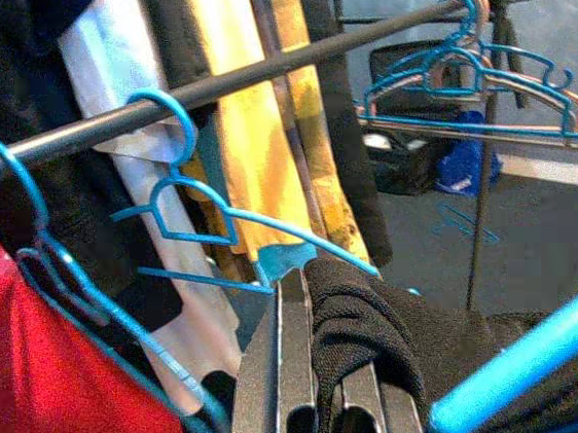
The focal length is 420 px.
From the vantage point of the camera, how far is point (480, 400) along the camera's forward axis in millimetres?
61

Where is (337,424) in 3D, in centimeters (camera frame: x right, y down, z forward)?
(0.8, 3.4, 6.7)

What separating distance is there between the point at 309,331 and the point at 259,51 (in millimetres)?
340

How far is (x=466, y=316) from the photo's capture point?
0.116m

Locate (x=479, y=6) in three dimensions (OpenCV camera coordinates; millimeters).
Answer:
(237, -261, 526)

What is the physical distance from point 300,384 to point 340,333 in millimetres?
14

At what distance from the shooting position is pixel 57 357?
1.173 ft

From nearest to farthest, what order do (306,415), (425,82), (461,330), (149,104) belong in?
1. (306,415)
2. (461,330)
3. (149,104)
4. (425,82)

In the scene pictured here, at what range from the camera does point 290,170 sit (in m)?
0.420

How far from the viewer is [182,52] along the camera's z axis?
33.7cm

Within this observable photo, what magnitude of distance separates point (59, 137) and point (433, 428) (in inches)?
10.68

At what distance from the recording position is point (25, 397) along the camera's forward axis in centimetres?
32.6

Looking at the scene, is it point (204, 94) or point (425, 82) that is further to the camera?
point (425, 82)

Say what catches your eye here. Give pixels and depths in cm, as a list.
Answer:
- black cloth there (359, 329): 7.7 cm

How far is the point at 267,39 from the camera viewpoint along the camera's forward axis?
0.380 metres

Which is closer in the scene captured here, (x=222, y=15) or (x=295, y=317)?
(x=295, y=317)

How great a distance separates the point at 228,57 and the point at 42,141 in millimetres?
166

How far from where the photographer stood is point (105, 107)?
0.312m
